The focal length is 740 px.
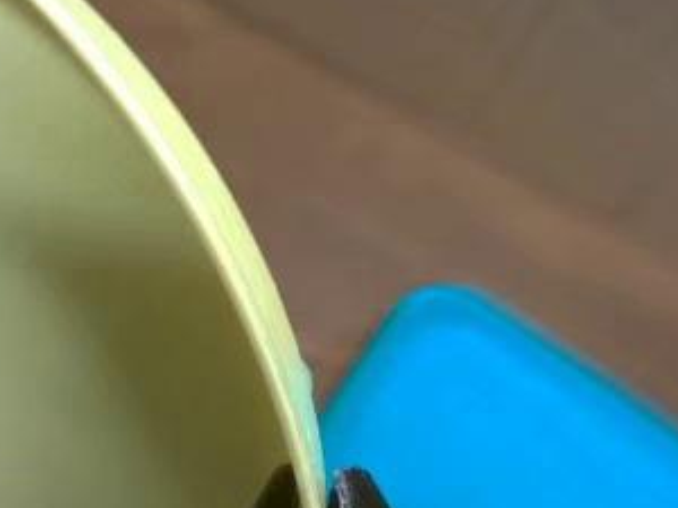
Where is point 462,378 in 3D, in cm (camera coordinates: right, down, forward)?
(7.1, 7.2, 42.7)

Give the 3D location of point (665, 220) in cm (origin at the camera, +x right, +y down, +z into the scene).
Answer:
(25.8, -2.7, 58.5)

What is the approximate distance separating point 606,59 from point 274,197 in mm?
256

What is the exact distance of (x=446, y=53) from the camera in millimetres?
553

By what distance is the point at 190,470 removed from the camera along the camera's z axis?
115mm

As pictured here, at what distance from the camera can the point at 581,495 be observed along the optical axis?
407mm

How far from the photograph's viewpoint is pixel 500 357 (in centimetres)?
44.9

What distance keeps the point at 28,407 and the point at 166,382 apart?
0.030m

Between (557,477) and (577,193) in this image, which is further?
(577,193)

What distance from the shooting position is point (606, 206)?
594 mm

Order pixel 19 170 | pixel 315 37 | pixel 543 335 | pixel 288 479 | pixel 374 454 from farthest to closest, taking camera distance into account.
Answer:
pixel 315 37 → pixel 543 335 → pixel 374 454 → pixel 19 170 → pixel 288 479

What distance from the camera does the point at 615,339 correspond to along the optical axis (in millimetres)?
505

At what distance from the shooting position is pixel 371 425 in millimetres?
385

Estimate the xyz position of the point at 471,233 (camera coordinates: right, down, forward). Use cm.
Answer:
(9.2, -1.4, 51.7)

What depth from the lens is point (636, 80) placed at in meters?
0.522

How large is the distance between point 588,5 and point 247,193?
0.265 metres

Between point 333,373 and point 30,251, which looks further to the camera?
point 333,373

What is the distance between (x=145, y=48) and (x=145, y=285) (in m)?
0.448

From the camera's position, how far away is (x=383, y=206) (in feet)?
1.650

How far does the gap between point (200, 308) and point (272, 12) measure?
51.2 cm

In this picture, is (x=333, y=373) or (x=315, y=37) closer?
(x=333, y=373)

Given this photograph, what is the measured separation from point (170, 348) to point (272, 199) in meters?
0.361

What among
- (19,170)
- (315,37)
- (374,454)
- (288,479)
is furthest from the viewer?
(315,37)
